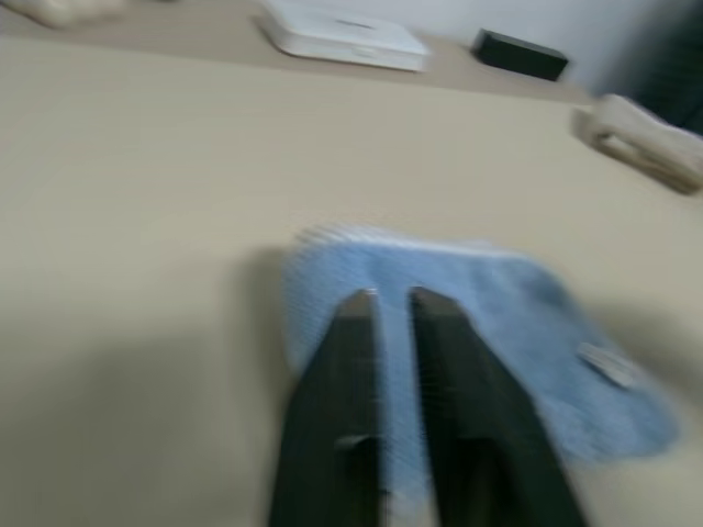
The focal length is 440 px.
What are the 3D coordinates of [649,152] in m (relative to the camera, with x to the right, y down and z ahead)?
(0.360, -0.138, 0.516)

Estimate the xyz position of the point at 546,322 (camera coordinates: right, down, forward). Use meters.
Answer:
(0.099, 0.029, 0.219)

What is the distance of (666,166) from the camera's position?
20.32 inches

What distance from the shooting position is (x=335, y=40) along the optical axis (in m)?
0.454

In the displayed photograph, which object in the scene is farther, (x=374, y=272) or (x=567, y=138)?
(x=567, y=138)

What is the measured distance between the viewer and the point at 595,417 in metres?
0.182

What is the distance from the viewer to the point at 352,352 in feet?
0.239

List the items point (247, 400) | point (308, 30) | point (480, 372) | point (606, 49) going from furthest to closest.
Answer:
1. point (606, 49)
2. point (308, 30)
3. point (247, 400)
4. point (480, 372)

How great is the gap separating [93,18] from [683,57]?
3.657 feet

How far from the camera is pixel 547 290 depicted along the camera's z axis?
23.3 cm

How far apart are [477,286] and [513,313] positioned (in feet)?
0.074

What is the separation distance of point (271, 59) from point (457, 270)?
323 mm

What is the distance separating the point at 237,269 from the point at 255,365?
0.171 feet

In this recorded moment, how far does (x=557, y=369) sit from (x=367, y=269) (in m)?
0.101

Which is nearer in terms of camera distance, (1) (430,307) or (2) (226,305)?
(1) (430,307)

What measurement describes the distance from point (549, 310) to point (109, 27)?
0.421m

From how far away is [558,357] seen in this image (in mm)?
204

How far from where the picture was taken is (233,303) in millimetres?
196

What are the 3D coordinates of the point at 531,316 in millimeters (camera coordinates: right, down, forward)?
(91, 26, 218)

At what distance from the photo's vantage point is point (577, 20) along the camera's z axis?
2.641ft

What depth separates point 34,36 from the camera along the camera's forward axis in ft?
1.052

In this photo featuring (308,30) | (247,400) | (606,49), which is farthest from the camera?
(606,49)
